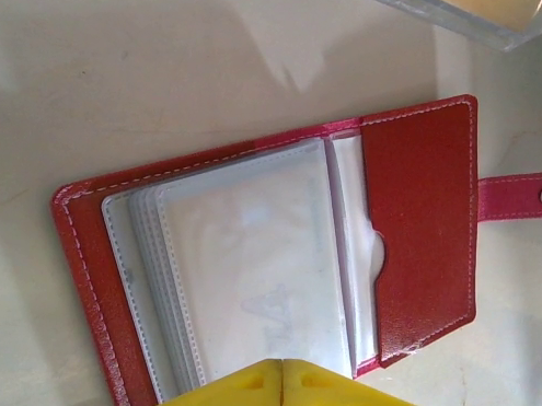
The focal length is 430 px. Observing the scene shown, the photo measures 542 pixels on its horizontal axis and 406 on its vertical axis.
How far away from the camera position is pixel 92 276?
0.358ft

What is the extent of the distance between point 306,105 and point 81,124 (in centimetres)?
6.9

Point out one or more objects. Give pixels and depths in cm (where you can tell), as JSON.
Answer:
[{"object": "clear pockets", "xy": [253, 255]}, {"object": "card holder", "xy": [417, 222], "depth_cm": 17.0}]

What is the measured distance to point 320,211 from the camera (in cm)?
13.7

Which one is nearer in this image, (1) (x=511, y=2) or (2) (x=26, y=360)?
(2) (x=26, y=360)

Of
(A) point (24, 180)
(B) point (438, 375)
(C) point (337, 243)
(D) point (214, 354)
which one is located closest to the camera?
(A) point (24, 180)

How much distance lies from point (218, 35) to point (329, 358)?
11.0 cm

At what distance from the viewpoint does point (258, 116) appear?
5.27 inches

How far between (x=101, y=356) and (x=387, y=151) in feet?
0.377

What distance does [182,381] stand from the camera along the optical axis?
12.3 centimetres

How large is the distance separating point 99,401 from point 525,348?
0.246 meters

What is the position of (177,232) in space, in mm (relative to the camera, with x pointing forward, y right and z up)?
(114, -25, -8)

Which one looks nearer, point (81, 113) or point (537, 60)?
point (81, 113)

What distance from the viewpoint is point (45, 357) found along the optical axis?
0.111 meters

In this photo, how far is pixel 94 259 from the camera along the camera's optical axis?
109 mm

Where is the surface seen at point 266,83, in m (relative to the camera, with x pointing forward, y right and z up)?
(0.134, -0.001, 0.036)

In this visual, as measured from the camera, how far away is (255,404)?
7.0 cm

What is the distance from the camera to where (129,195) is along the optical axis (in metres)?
0.110
